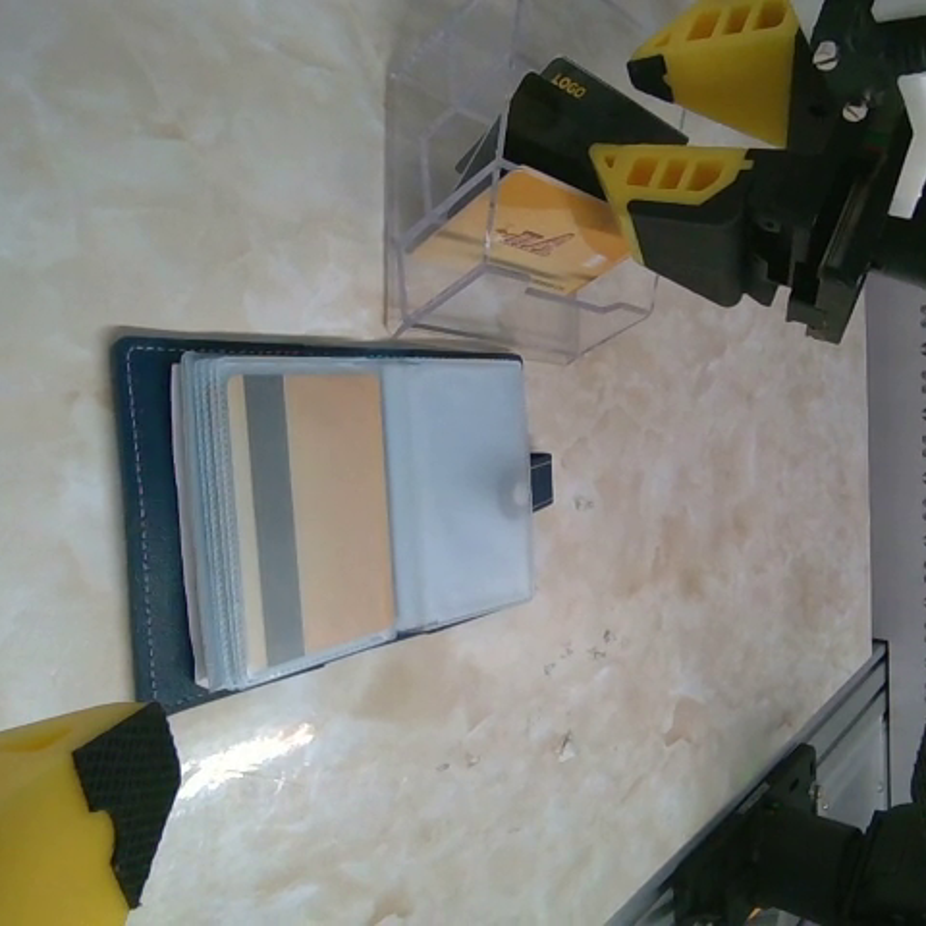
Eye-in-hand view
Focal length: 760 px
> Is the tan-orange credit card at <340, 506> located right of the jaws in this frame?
nope
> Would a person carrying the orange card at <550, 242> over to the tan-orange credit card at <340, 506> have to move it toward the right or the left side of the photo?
left
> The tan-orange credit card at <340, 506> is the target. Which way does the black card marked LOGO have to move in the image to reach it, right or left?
left
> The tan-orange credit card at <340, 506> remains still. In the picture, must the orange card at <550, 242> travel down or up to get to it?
down
